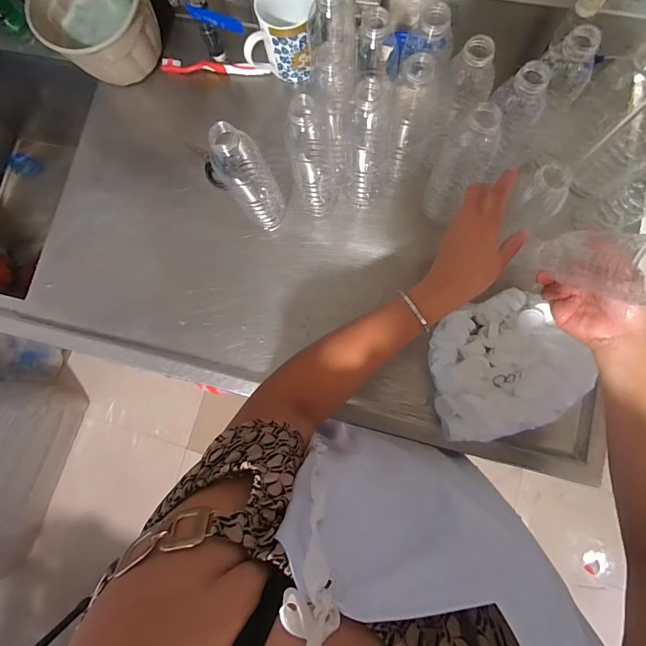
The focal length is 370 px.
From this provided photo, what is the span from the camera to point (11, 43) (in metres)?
0.725

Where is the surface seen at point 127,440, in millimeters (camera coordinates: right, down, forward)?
(-919, 551, 1761)

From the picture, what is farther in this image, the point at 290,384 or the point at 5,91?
the point at 5,91

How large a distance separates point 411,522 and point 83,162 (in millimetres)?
751

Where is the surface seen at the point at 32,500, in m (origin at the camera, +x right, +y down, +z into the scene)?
(-1.022, 0.624, 1.315)

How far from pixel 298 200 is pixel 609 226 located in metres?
0.443

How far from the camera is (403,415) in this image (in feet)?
1.803

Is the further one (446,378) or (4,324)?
(4,324)

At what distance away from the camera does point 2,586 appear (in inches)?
55.62

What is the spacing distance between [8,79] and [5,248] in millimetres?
488

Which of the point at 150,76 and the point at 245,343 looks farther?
the point at 150,76

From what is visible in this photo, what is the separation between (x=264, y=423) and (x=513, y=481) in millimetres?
1361

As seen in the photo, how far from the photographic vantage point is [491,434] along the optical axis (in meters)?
0.481

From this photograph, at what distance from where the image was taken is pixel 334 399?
0.400m

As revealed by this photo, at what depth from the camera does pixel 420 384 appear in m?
0.553

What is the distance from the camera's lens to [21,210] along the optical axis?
108.3 centimetres

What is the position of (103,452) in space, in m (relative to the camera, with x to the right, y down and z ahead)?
(-0.977, 0.579, 1.668)

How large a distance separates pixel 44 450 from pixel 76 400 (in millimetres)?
207

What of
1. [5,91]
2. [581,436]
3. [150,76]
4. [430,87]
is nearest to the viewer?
[430,87]

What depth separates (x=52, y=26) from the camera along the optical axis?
0.603 metres

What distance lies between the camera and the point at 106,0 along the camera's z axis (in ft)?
2.031

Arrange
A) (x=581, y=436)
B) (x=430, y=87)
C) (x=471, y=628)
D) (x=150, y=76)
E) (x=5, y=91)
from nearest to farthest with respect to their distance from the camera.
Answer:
(x=471, y=628) < (x=430, y=87) < (x=581, y=436) < (x=150, y=76) < (x=5, y=91)

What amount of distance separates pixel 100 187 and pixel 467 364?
2.272 feet
